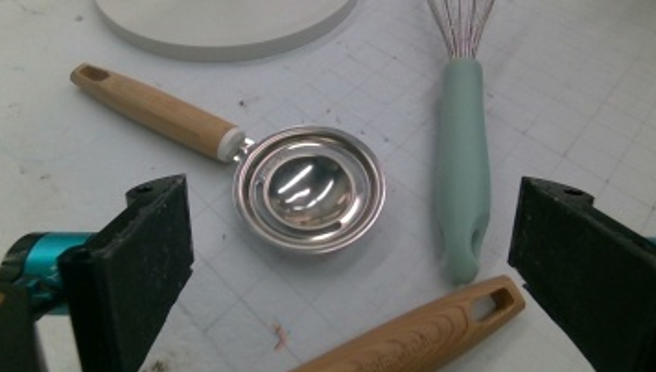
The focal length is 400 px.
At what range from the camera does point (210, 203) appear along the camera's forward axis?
0.664ft

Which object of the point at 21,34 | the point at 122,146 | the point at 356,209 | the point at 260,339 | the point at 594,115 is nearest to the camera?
the point at 260,339

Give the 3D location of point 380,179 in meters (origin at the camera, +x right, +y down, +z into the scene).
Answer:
(0.025, -0.003, 0.198)

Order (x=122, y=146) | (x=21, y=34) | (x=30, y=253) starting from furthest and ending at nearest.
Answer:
(x=21, y=34) > (x=122, y=146) > (x=30, y=253)

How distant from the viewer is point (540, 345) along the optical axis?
0.173m

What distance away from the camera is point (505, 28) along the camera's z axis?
0.290 m

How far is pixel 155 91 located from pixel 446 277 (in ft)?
0.601

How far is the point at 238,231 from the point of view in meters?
0.195

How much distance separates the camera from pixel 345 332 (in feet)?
0.564

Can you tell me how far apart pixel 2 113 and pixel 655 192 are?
372 millimetres

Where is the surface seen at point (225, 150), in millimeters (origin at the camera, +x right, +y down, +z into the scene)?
(-52, -18, 202)

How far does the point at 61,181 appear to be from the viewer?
0.206 m

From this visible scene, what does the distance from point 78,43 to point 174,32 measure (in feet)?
0.232

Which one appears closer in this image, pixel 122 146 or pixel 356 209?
pixel 356 209

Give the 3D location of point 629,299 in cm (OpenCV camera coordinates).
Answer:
(5.0, 1.9, 6.9)

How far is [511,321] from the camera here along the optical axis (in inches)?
6.99

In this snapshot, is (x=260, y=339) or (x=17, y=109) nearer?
(x=260, y=339)

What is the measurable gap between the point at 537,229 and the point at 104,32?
0.979 feet

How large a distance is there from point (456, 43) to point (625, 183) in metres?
0.134

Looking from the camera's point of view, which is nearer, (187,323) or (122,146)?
(187,323)

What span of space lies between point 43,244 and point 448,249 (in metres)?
0.154

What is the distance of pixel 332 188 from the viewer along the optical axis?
0.646ft

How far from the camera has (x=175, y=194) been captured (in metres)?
0.092
